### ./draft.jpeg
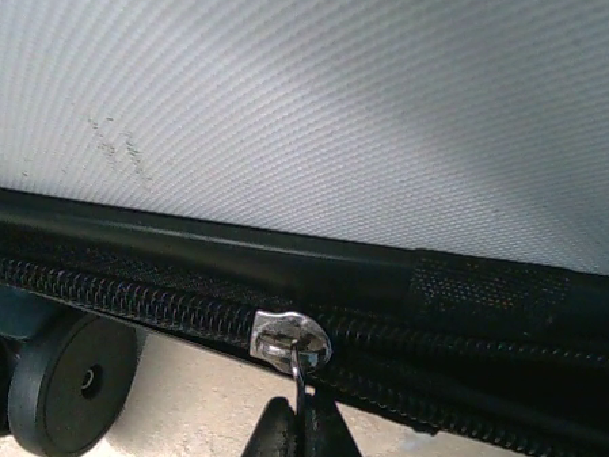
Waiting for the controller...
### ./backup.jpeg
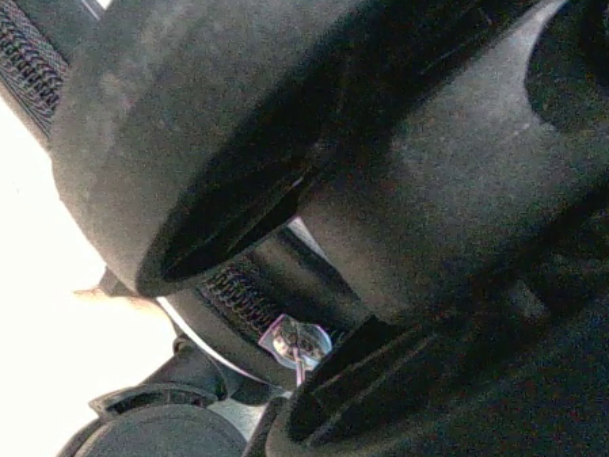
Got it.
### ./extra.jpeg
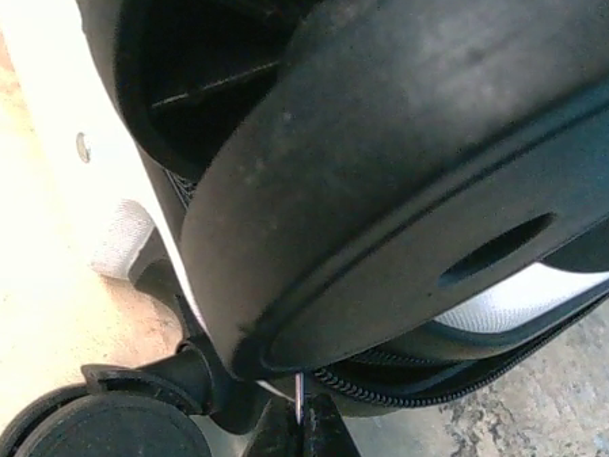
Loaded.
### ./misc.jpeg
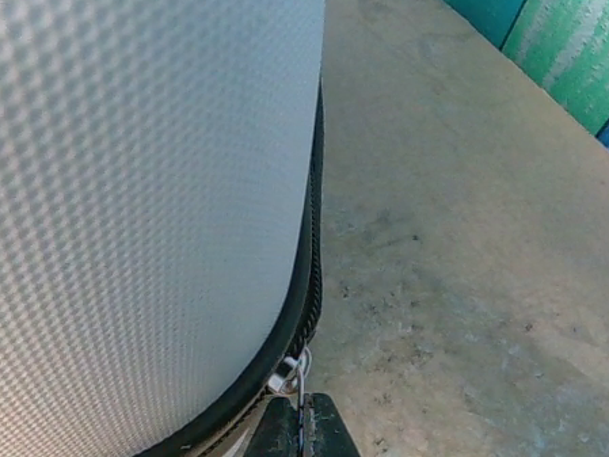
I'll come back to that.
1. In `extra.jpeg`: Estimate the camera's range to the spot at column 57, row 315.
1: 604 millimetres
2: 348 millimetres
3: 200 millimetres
3
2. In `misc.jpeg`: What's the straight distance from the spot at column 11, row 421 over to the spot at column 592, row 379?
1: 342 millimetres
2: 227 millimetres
2
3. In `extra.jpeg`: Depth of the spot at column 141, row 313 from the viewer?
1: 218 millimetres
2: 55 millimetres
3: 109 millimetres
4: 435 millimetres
1
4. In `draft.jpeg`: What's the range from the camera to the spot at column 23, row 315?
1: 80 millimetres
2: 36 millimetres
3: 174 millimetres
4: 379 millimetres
3
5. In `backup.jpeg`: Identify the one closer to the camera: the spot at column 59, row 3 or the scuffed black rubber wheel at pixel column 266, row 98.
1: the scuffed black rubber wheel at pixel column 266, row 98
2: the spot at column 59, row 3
1
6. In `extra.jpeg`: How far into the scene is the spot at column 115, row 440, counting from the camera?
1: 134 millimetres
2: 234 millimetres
1
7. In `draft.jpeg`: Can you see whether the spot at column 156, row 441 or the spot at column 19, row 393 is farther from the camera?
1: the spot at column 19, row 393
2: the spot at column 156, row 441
2
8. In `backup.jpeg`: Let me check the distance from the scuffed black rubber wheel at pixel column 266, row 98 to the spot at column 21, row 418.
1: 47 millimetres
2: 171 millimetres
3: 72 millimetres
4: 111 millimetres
2
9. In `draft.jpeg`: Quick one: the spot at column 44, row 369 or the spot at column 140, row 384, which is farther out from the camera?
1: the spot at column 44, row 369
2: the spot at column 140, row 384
2
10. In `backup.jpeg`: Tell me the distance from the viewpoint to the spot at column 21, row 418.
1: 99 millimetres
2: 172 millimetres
2
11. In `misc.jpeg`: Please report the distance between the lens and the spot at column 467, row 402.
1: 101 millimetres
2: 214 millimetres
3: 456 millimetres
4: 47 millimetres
2
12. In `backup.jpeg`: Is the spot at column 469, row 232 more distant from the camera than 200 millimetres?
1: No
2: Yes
1
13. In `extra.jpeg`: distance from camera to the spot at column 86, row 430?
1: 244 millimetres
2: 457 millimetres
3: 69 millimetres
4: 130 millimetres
4
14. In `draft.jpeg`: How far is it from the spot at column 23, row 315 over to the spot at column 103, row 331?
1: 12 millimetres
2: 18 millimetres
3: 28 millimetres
3
